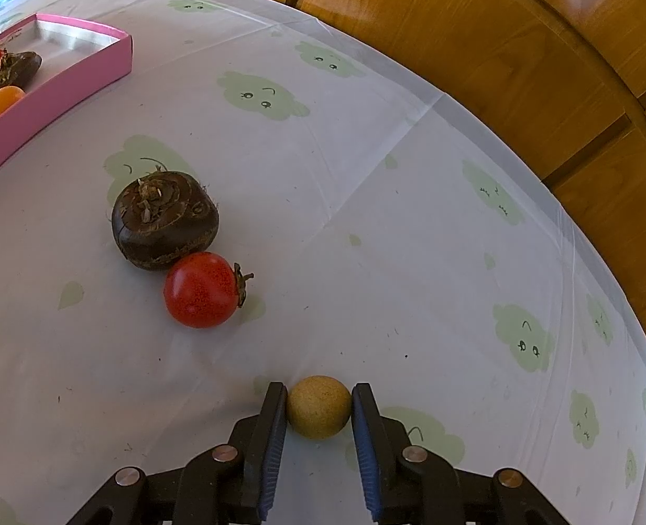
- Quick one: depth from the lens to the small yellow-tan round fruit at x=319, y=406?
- 102 mm
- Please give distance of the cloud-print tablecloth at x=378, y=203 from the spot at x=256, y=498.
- 157 mm
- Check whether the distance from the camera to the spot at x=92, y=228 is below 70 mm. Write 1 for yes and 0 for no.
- 0
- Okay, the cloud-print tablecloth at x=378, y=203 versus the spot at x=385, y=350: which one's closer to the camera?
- the spot at x=385, y=350
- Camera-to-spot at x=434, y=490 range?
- 57 mm
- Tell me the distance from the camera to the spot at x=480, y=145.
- 266 mm
